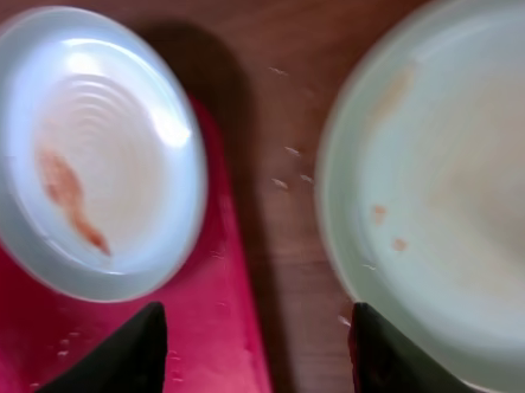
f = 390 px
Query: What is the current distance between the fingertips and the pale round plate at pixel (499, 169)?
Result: 15.6 cm
